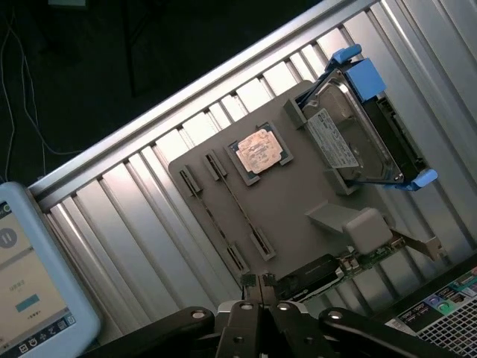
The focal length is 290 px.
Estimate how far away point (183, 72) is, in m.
1.170
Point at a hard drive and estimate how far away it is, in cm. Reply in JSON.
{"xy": [360, 138], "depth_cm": 23.4}
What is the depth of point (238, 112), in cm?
36.8
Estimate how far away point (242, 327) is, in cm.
8.8
